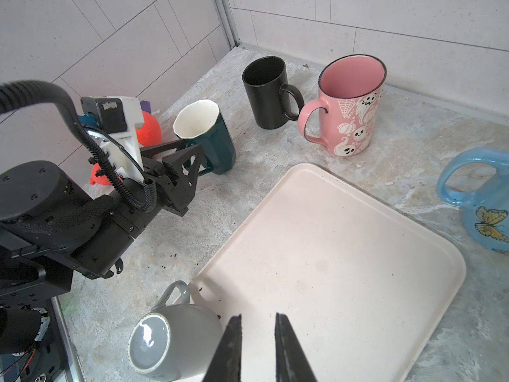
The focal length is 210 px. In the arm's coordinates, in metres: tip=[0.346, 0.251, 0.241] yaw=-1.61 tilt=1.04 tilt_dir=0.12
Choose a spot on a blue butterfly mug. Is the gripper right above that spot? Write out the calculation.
Blue butterfly mug: pixel (507, 203)
Going straight down, the gripper lands at: (303, 338)
Error right in the picture ~ 0.225 m
Error up in the picture ~ 0.111 m
Picture right, in the arm's axes = (cos(yaw), sin(yaw)) = (cos(-1.61), sin(-1.61)) = (-0.039, -0.999)
Picture up, in the arm's axes = (-sin(yaw), cos(yaw)) = (0.999, -0.039)
Move = error right * picture right + error up * picture up = 0.225 * (-0.039, -0.999) + 0.111 * (0.999, -0.039) = (0.102, -0.229) m
New position = tip + move = (0.346, 0.251) + (0.102, -0.229) = (0.448, 0.022) m
Distance to move = sqrt(0.102**2 + (-0.229)**2) = 0.251 m
Lined up (within 0.02 m)? 0.251 >= 0.02, so no
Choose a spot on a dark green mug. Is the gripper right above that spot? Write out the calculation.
Dark green mug: pixel (199, 125)
Going straight down, the gripper lands at: (303, 338)
Error right in the picture ~ -0.144 m
Error up in the picture ~ 0.302 m
Picture right, in the arm's axes = (cos(yaw), sin(yaw)) = (cos(-1.61), sin(-1.61)) = (-0.039, -0.999)
Picture up, in the arm's axes = (-sin(yaw), cos(yaw)) = (0.999, -0.039)
Move = error right * picture right + error up * picture up = -0.144 * (-0.039, -0.999) + 0.302 * (0.999, -0.039) = (0.307, 0.132) m
New position = tip + move = (0.346, 0.251) + (0.307, 0.132) = (0.653, 0.383) m
Distance to move = sqrt(0.307**2 + 0.132**2) = 0.334 m
Lined up (within 0.02 m)? 0.334 >= 0.02, so no
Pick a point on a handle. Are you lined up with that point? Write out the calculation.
Handle: pixel (498, 158)
Going straight down, the gripper lands at: (303, 338)
Error right in the picture ~ 0.221 m
Error up in the picture ~ 0.147 m
Picture right, in the arm's axes = (cos(yaw), sin(yaw)) = (cos(-1.61), sin(-1.61)) = (-0.039, -0.999)
Picture up, in the arm's axes = (-sin(yaw), cos(yaw)) = (0.999, -0.039)
Move = error right * picture right + error up * picture up = 0.221 * (-0.039, -0.999) + 0.147 * (0.999, -0.039) = (0.138, -0.227) m
New position = tip + move = (0.346, 0.251) + (0.138, -0.227) = (0.484, 0.024) m
Distance to move = sqrt(0.138**2 + (-0.227)**2) = 0.266 m
Lined up (within 0.02 m)? 0.266 >= 0.02, so no
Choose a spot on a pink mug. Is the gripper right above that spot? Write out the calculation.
Pink mug: pixel (352, 80)
Going straight down, the gripper lands at: (303, 338)
Error right in the picture ~ 0.116 m
Error up in the picture ~ 0.319 m
Picture right, in the arm's axes = (cos(yaw), sin(yaw)) = (cos(-1.61), sin(-1.61)) = (-0.039, -0.999)
Picture up, in the arm's axes = (-sin(yaw), cos(yaw)) = (0.999, -0.039)
Move = error right * picture right + error up * picture up = 0.116 * (-0.039, -0.999) + 0.319 * (0.999, -0.039) = (0.314, -0.128) m
New position = tip + move = (0.346, 0.251) + (0.314, -0.128) = (0.660, 0.123) m
Distance to move = sqrt(0.314**2 + (-0.128)**2) = 0.339 m
Lined up (within 0.02 m)? 0.339 >= 0.02, so no
